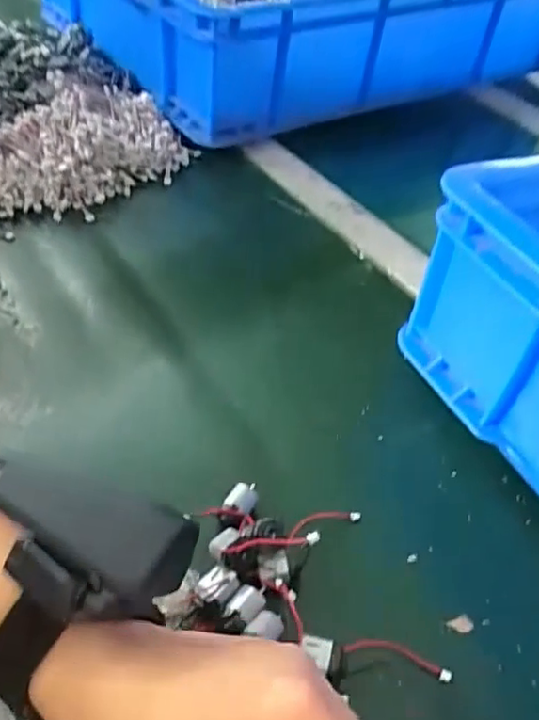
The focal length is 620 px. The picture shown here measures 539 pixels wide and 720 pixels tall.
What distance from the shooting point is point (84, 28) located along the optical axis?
0.762 meters

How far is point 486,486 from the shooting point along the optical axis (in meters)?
0.374

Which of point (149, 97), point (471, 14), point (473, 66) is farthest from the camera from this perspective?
point (473, 66)

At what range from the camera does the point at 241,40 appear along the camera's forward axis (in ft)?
1.840

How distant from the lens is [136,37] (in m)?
0.674

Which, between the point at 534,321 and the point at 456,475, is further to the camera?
the point at 456,475

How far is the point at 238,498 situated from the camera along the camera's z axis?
1.123 ft

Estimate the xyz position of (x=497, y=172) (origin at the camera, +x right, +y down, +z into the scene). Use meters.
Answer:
(0.128, -0.104, 0.369)

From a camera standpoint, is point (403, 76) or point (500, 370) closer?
point (500, 370)

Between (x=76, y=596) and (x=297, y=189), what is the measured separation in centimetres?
48.0

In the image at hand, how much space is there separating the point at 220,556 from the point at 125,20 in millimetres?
595

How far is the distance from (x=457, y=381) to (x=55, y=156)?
0.380m

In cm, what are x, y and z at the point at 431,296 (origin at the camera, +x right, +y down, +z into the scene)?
(9.9, -3.8, 39.4)

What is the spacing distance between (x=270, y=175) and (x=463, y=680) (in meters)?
0.462

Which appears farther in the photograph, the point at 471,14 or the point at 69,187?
the point at 471,14

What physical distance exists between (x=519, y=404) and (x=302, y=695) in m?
0.231

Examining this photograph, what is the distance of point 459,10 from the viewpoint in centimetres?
68.2

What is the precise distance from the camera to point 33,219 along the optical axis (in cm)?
54.0

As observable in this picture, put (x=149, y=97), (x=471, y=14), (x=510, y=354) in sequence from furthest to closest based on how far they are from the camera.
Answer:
1. (x=471, y=14)
2. (x=149, y=97)
3. (x=510, y=354)

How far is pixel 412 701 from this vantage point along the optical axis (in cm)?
28.6

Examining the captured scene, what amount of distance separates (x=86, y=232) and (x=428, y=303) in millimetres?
310

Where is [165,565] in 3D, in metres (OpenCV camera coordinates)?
(-0.033, 0.065, 0.190)

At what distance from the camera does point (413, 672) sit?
29.7 centimetres
